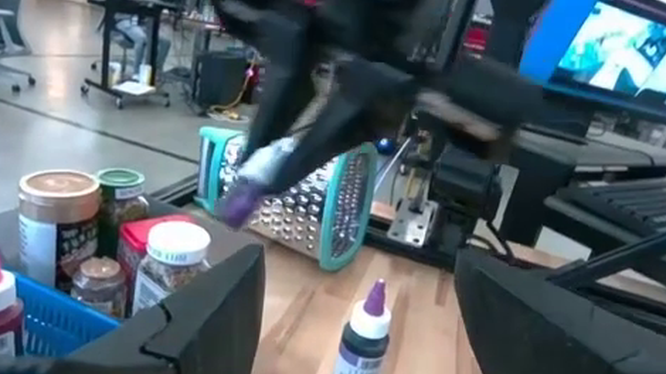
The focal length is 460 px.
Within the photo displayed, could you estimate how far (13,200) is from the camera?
2.184 metres

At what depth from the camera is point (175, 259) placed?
0.323m

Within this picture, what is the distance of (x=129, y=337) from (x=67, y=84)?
4923 mm

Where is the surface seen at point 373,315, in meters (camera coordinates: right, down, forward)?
(0.028, 0.090, 0.322)

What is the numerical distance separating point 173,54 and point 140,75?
737 mm

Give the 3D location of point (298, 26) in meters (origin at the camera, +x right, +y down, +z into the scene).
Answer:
(-0.017, -0.077, 0.219)

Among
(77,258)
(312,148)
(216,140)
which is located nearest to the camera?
(312,148)

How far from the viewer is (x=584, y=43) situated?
815 mm

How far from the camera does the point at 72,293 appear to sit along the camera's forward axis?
353 mm

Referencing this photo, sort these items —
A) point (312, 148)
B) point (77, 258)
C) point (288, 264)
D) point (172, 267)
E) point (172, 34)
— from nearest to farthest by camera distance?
1. point (312, 148)
2. point (172, 267)
3. point (77, 258)
4. point (288, 264)
5. point (172, 34)

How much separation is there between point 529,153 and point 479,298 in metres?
0.836

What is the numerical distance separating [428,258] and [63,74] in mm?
4888

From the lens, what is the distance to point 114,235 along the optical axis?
0.396 metres

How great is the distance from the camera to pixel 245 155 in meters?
0.223

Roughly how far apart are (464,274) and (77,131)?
145.39 inches

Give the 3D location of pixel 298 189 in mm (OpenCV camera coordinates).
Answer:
(-41, 2, 528)

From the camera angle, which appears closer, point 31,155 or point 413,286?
point 413,286

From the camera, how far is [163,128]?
3700 mm

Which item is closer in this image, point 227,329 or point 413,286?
point 227,329

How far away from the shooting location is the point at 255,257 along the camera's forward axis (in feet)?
0.322

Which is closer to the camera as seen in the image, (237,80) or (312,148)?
(312,148)

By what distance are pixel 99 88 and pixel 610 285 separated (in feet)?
13.784

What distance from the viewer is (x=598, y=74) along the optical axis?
873 mm
